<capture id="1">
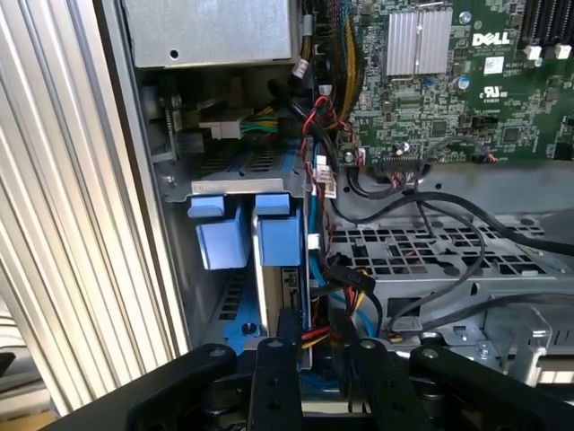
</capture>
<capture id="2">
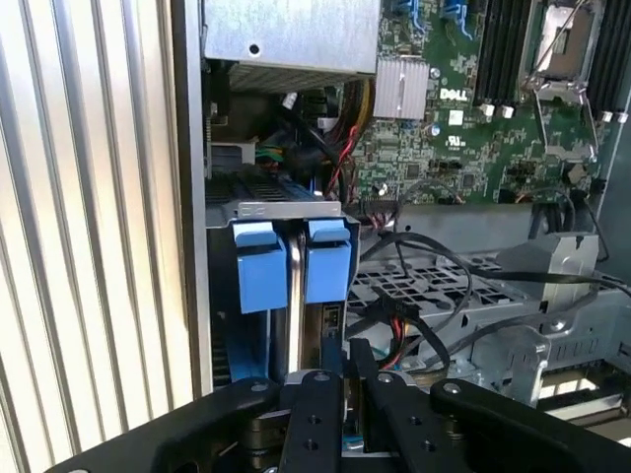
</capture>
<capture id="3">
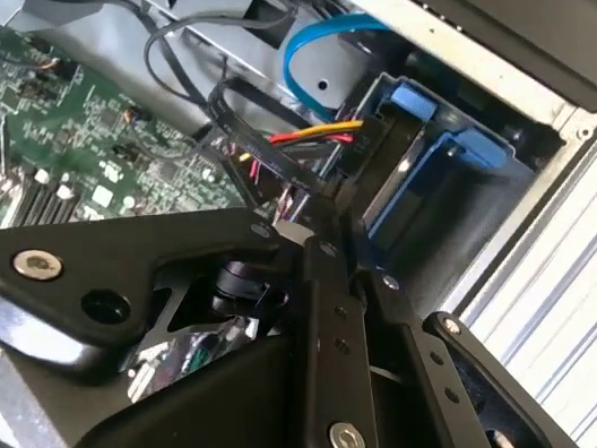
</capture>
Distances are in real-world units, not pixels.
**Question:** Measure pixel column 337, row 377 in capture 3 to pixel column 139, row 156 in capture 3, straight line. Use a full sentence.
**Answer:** The direct distance between pixel column 337, row 377 in capture 3 and pixel column 139, row 156 in capture 3 works out to 30.1cm.

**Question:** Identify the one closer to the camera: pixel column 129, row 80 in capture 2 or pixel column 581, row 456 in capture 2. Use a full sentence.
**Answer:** For pixel column 129, row 80 in capture 2 versus pixel column 581, row 456 in capture 2, closer to the camera is pixel column 581, row 456 in capture 2.

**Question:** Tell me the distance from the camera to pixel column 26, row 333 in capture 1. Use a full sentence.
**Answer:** Looking through the camera, pixel column 26, row 333 in capture 1 is about 43.6cm away.

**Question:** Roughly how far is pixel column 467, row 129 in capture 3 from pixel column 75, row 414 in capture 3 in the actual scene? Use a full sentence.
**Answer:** A straight line from pixel column 467, row 129 in capture 3 to pixel column 75, row 414 in capture 3 would be 16.0cm long.

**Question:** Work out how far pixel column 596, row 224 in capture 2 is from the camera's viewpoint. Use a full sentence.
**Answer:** The range from the camera to pixel column 596, row 224 in capture 2 is 40.6cm.

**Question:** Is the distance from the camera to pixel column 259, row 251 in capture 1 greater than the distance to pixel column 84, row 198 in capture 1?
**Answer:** no

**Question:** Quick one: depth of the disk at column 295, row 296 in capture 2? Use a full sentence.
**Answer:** Seen from the camera, the disk at column 295, row 296 in capture 2 lies at a depth of 18.0cm.

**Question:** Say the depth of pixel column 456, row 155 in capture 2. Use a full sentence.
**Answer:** The range from the camera to pixel column 456, row 155 in capture 2 is 33.9cm.

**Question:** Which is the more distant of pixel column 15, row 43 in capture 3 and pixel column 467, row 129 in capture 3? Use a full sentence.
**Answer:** Of the two, pixel column 15, row 43 in capture 3 and pixel column 467, row 129 in capture 3, the farther is pixel column 15, row 43 in capture 3.

